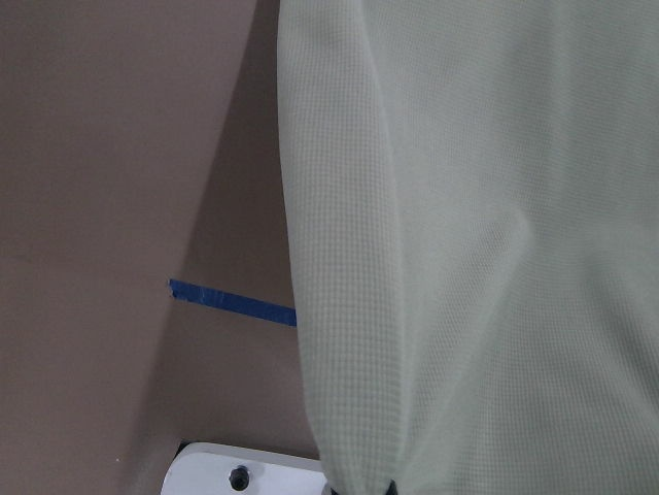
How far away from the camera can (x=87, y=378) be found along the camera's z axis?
273 mm

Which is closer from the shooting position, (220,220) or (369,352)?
(369,352)

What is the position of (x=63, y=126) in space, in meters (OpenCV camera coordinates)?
(-0.148, -0.069, 0.265)

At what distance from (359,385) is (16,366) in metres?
0.223

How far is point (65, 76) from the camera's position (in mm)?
264

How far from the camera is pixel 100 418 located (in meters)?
0.275

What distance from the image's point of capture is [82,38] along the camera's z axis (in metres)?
0.264

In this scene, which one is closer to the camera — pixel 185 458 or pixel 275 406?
pixel 185 458

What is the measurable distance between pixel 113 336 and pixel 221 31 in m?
0.186

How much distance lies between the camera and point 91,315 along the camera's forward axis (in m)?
0.272

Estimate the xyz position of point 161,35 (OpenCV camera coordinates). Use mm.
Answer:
(-96, -122, 271)

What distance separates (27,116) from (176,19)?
98mm

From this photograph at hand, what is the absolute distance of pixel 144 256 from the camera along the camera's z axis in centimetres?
27.5

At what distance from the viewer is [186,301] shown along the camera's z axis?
28.0 centimetres

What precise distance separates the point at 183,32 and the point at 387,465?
0.826 ft

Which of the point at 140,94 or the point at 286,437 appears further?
the point at 286,437

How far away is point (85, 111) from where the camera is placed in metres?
0.267

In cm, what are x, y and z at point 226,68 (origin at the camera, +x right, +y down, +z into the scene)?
(-6.0, -10.5, 27.8)

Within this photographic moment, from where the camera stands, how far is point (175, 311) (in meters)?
0.280

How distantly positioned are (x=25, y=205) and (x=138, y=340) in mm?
97

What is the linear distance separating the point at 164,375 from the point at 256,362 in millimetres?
54
